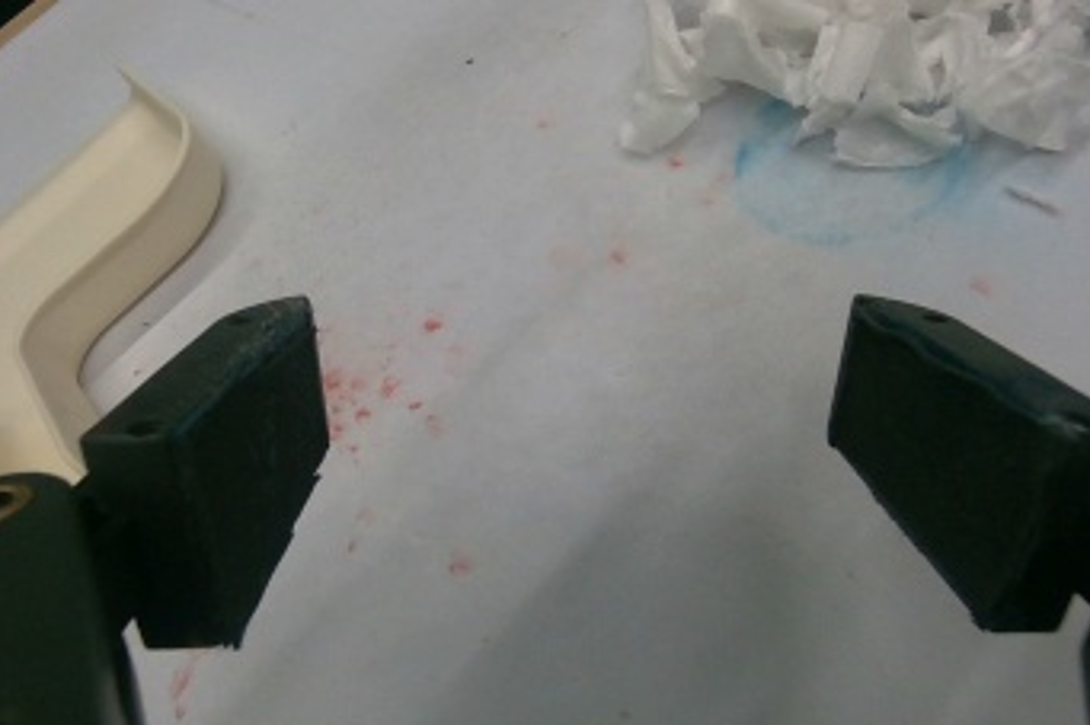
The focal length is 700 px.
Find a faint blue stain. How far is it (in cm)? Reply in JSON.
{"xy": [823, 202], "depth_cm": 14.7}
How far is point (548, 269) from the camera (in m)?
0.161
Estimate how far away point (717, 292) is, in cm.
14.4
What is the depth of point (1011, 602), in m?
0.073
